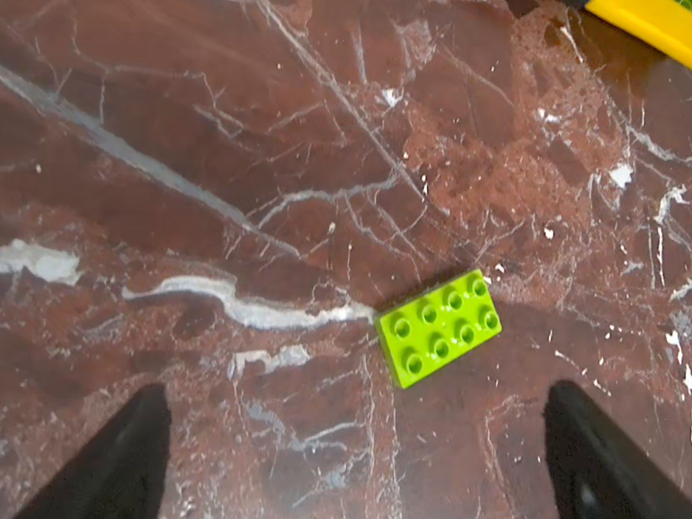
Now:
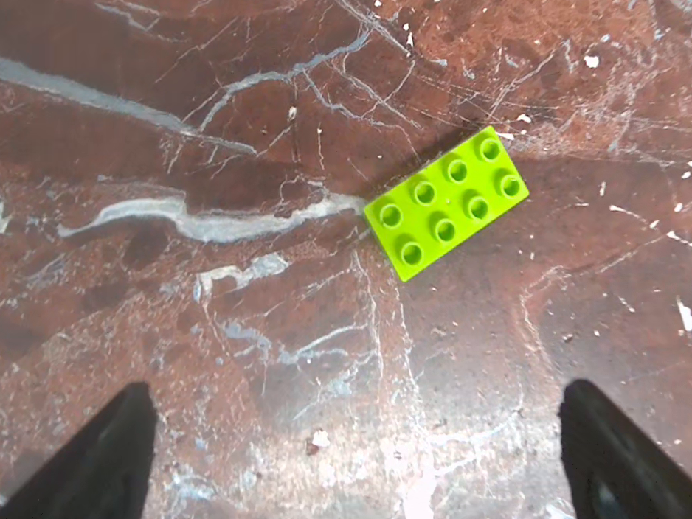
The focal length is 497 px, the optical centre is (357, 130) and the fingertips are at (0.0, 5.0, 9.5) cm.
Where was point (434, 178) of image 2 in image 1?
[436, 303]
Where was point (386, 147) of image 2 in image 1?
[398, 271]
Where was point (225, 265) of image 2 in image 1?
[258, 349]
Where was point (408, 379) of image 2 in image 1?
[392, 479]
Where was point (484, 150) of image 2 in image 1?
[475, 288]
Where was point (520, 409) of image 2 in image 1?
out of view
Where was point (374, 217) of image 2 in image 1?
[388, 327]
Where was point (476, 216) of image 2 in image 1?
[465, 340]
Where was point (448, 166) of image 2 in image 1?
[448, 296]
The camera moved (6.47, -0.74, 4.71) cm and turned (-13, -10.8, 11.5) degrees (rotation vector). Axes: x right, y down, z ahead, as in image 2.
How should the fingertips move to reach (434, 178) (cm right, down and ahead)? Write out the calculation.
Match in image 1: (436, 303)
Lens distortion: small
With the camera's turn undone = (436, 303) rotated by (13, 10.8, -11.5) degrees = (552, 162)
Disparity in x = 552 − 434 = 118 px
Pixels from centre = 552 − 357 = 195 px
Depth = (focal length × move right − pixels from centre × move ahead) ÷ disparity = (497 × 6.47 − 195 × 4.71) ÷ 118 = (3215.59 − 918.45) ÷ 118 = 2297.14 ÷ 118 = 19.5 cm
Right of the camera = (x − centre x) × depth ÷ focal length = (434 − 357) × 19.5 ÷ 497 = 3.0 cm
Down from the camera = (y − centre y) × depth ÷ focal length = (178 − 130) × 19.5 ÷ 497 = 1.9 cm
Offset = (right, down, depth) − fingertips = (3.0, 1.9, 19.5) − (0.0, 5.0, 9.5) = (3.0, -3.1, 10.0) cm
Between the fingers? no
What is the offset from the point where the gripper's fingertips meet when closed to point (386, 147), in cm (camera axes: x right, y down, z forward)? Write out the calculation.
Match in image 1: (398, 271)
Lens distortion: small
With the camera's turn undone = (398, 271) rotated by (13, 10.8, -11.5) degrees = (508, 138)
Disparity in x = 508 − 386 = 122 px
Pixels from centre = 508 − 357 = 151 px
Depth = (focal length × move right − pixels from centre × move ahead) ÷ disparity = (497 × 6.47 − 151 × 4.71) ÷ 122 = (3215.59 − 711.21) ÷ 122 = 2504.38 ÷ 122 = 20.5 cm
Right of the camera = (x − centre x) × depth ÷ focal length = (386 − 357) × 20.5 ÷ 497 = 1.2 cm
Down from the camera = (y − centre y) × depth ÷ focal length = (147 − 130) × 20.5 ÷ 497 = 0.7 cm
Offset = (right, down, depth) − fingertips = (1.2, 0.7, 20.5) − (0.0, 5.0, 9.5) = (1.2, -4.3, 11.0) cm
Between the fingers? no
